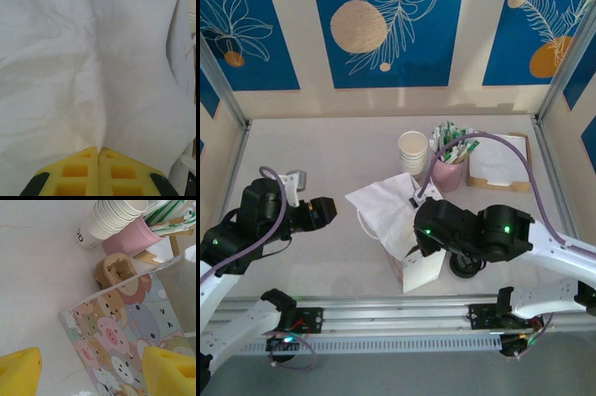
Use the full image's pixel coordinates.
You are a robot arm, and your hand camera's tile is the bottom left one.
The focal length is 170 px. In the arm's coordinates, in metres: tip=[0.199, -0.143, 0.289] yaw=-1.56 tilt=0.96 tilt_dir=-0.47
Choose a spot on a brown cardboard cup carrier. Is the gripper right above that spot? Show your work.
Brown cardboard cup carrier: pixel (116, 270)
Spot straight below the gripper: (9, 357)
Gap right in the image ≈ 0.238 m
Gap up in the image ≈ 0.223 m
Image right, in the arm's axes = (cos(yaw), sin(yaw)) = (cos(-1.56), sin(-1.56)) = (0.011, -1.000)
Image up, in the arm's axes = (-sin(yaw), cos(yaw)) = (1.000, 0.011)
Move = gap right × image right + gap up × image up = 0.238 × (0.011, -1.000) + 0.223 × (1.000, 0.011) = (0.226, -0.236) m
Target = tip + move = (0.199, -0.143) + (0.226, -0.236) = (0.425, -0.379) m
Distance to move = √(0.226² + (-0.236)²) = 0.327 m
Lined up (within 0.02 m)? 0.327 ≥ 0.02, so no
